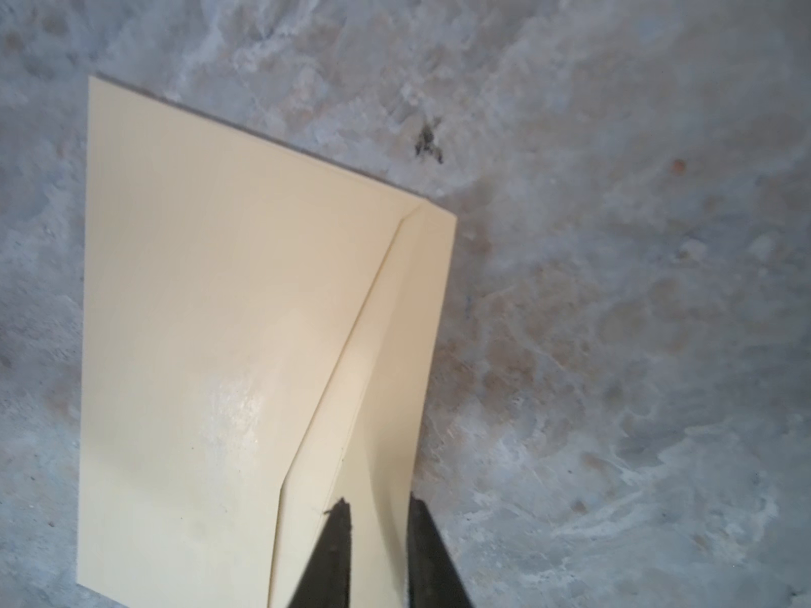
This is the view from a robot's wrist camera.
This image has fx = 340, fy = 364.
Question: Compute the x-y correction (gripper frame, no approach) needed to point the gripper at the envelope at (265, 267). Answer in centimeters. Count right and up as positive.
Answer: (-3.6, 5.3)

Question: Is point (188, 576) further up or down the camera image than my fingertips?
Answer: down

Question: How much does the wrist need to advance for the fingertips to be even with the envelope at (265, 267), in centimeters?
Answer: 4.9

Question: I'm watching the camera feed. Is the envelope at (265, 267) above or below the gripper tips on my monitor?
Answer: above

